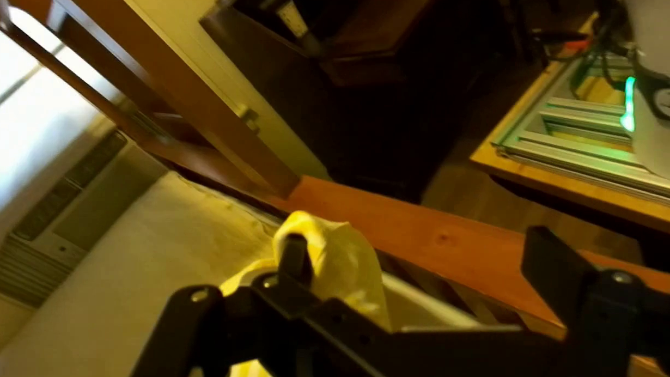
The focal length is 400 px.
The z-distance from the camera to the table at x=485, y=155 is 0.658 metres.
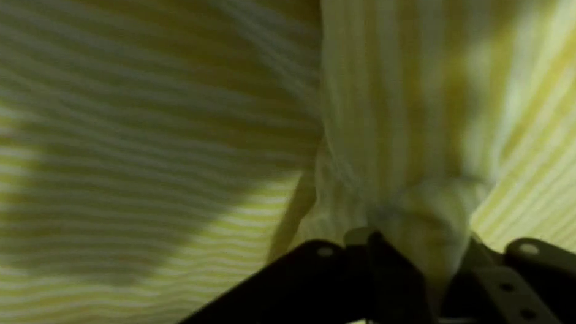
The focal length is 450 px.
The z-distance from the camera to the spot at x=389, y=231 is 0.124 metres.
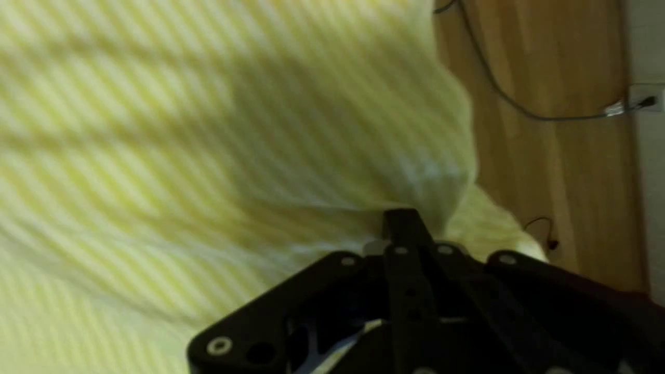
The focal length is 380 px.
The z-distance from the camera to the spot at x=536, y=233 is 1.349 metres.
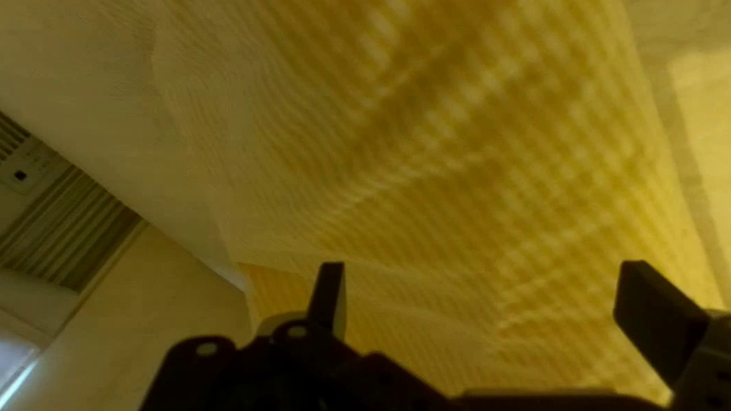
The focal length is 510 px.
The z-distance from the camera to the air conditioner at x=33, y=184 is 0.886 metres.
